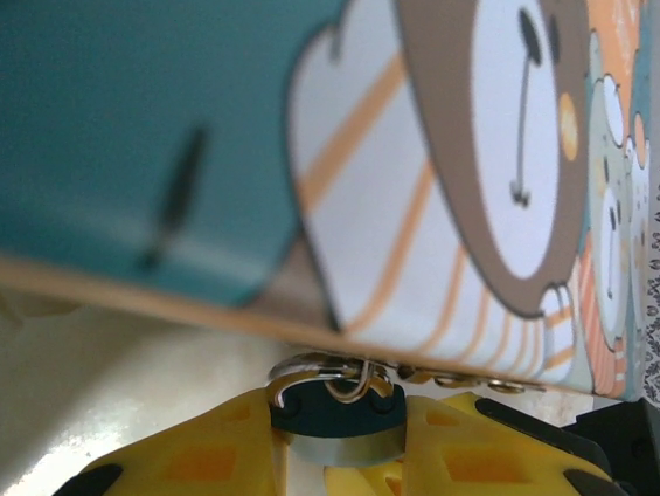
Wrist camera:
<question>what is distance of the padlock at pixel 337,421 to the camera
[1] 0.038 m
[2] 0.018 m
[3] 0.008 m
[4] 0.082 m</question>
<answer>4</answer>
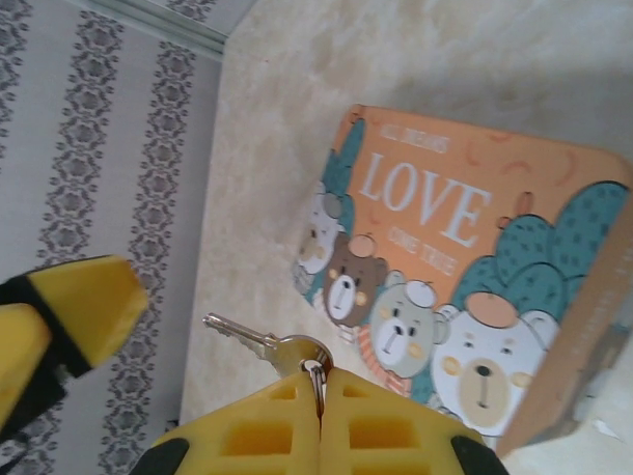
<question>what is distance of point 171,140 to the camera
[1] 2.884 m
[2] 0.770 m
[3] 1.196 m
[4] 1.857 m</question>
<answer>2</answer>
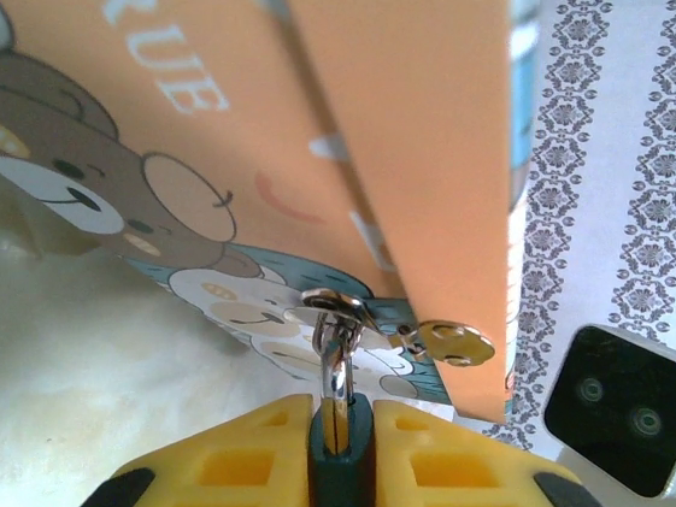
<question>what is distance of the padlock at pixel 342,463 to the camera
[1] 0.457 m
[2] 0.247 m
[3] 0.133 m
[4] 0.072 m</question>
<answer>4</answer>
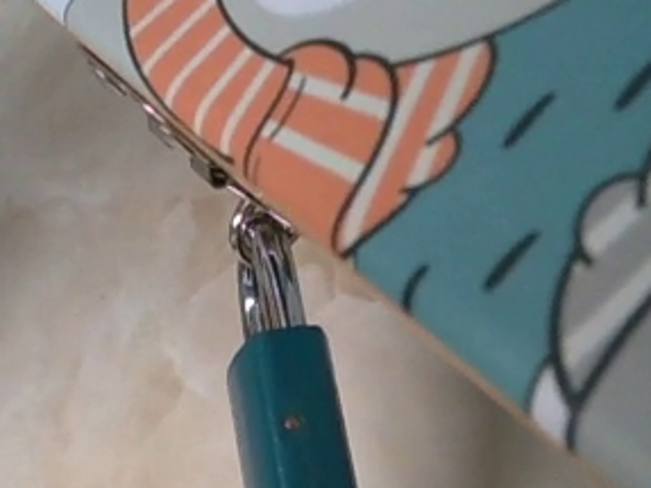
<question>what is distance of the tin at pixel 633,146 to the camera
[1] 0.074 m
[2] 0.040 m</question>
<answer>2</answer>
